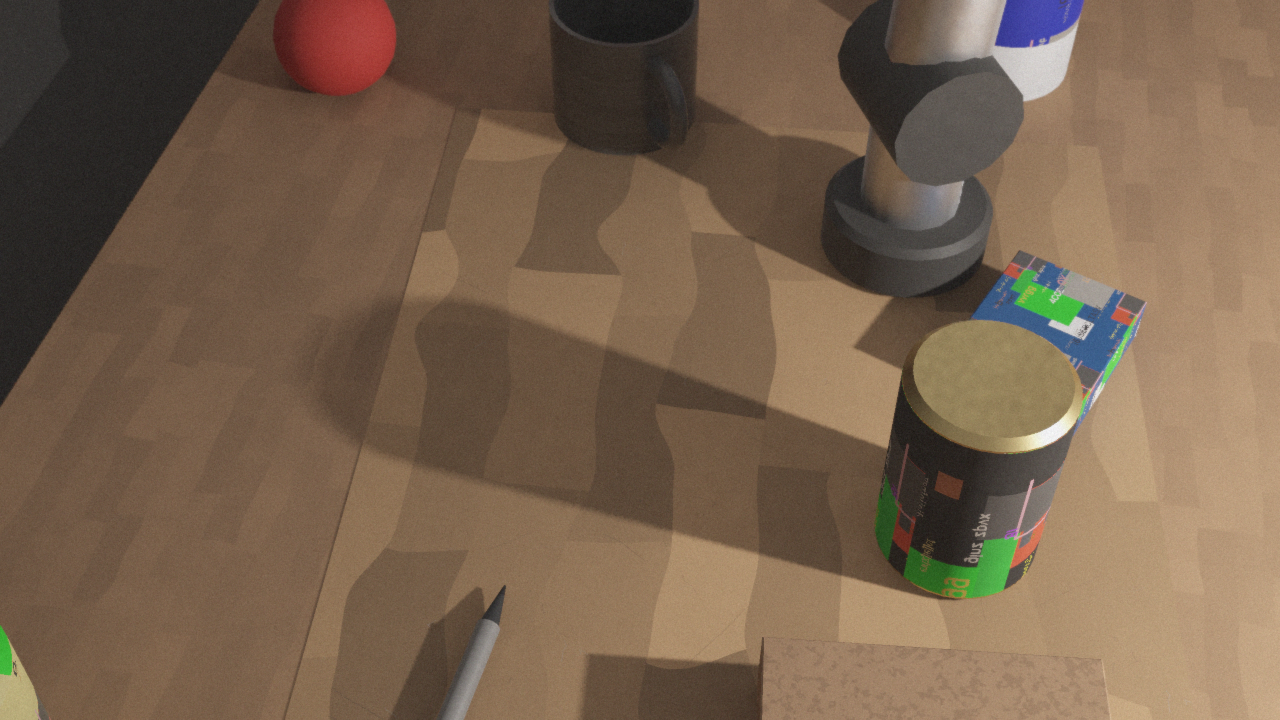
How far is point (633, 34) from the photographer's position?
3.110 ft

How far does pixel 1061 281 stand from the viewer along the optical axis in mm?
803

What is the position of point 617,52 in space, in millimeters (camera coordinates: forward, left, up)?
(858, 12, 169)

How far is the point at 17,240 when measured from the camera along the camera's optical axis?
3.330 feet

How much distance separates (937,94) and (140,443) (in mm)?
419

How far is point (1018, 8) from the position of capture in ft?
2.949

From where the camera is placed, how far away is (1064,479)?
746 millimetres

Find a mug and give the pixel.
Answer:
(624, 78)

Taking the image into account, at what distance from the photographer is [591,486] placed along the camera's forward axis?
742 millimetres

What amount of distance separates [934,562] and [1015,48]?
37.4cm

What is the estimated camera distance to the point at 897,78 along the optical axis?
750 mm

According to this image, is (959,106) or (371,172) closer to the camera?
(959,106)

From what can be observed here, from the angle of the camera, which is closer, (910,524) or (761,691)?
(761,691)

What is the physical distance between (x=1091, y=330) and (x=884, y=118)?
15.0cm

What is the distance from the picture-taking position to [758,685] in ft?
2.143

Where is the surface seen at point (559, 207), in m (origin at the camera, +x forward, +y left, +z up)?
(0.880, 0.045, 0.086)

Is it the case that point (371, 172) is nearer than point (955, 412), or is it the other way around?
point (955, 412)

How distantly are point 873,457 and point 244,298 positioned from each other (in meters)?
0.342
